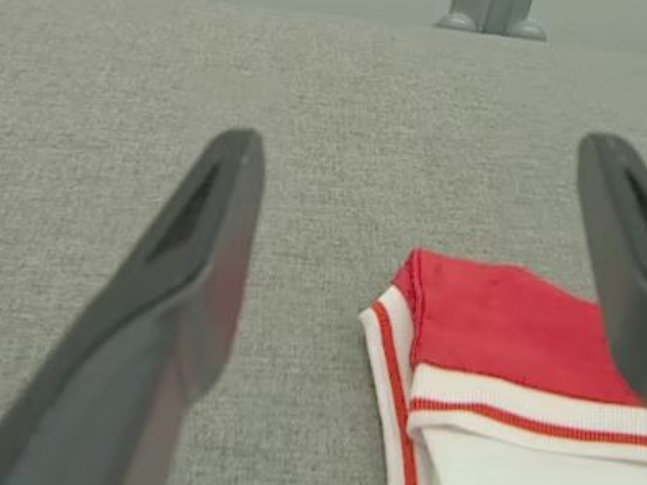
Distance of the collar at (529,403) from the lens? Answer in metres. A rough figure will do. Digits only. 0.21
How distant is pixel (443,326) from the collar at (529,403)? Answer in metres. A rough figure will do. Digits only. 0.03
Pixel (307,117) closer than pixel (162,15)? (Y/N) Y.
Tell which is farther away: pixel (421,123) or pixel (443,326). pixel (421,123)
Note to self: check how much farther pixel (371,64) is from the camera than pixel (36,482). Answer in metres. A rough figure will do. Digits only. 0.30
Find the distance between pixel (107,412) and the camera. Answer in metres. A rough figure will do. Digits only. 0.07
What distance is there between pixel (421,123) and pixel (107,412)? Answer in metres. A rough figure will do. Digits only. 0.27
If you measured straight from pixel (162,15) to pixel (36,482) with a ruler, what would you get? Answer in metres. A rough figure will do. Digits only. 0.35
